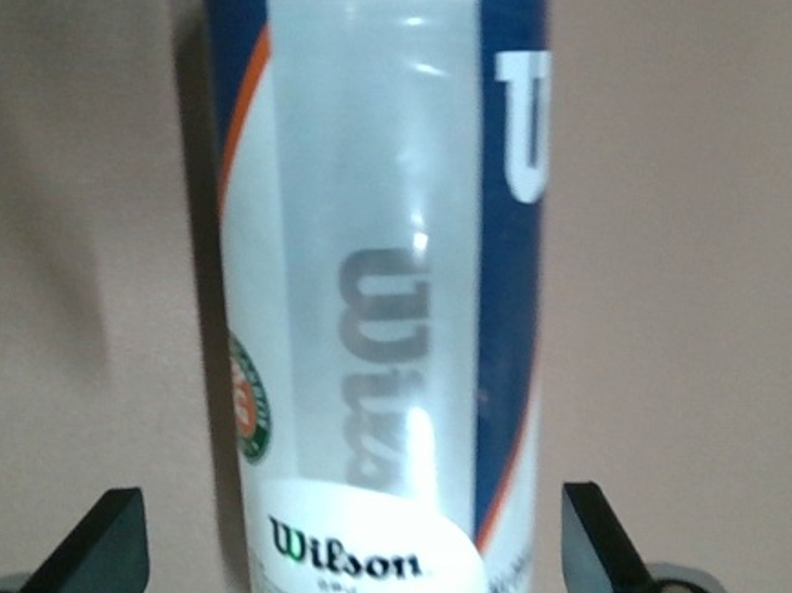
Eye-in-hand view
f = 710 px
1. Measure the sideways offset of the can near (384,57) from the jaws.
0.007 m right
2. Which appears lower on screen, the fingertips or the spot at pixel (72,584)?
the spot at pixel (72,584)
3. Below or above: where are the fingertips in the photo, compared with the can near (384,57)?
below
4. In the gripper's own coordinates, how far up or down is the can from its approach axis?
0.097 m up
